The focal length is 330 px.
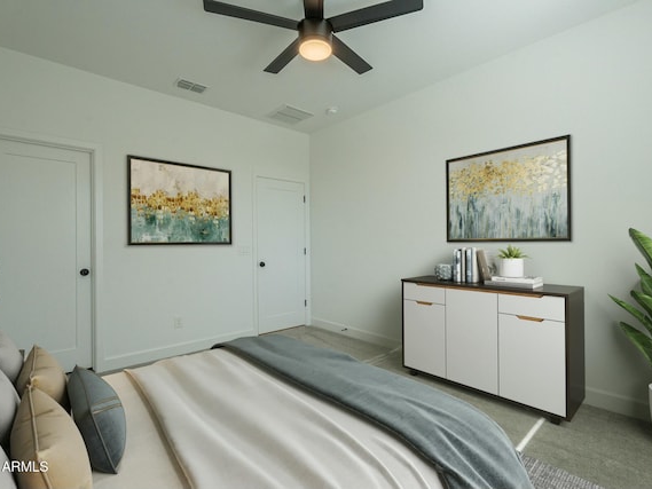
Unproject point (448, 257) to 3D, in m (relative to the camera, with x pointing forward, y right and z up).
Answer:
(3.24, 1.22, -0.12)

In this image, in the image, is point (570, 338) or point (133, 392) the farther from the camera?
point (570, 338)

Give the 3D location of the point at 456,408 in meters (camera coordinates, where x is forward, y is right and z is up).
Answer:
(1.24, 0.50, -0.62)

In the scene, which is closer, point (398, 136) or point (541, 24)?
point (541, 24)

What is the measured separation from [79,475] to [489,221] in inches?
120

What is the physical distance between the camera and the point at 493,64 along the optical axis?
287 cm

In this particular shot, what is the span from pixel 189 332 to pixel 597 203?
3.95 meters

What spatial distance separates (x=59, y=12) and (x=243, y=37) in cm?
124

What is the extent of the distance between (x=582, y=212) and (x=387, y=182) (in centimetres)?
188

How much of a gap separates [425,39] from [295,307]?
11.4 feet

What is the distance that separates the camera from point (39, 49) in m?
2.76

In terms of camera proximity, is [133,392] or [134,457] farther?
[133,392]

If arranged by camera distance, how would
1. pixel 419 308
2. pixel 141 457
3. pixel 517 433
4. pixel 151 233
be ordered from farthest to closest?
1. pixel 151 233
2. pixel 419 308
3. pixel 517 433
4. pixel 141 457

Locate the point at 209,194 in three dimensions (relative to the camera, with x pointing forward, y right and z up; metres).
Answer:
(3.82, -1.35, 0.58)

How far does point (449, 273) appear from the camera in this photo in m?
2.94

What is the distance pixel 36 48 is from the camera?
274 centimetres

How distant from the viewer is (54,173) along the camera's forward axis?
3032 mm

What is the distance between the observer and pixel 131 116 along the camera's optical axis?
11.0 ft

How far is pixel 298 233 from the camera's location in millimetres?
4689

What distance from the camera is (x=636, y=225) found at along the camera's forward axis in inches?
86.9

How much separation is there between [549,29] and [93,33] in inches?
137

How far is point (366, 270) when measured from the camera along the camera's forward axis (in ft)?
13.3

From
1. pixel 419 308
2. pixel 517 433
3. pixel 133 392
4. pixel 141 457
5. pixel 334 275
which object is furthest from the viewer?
pixel 334 275
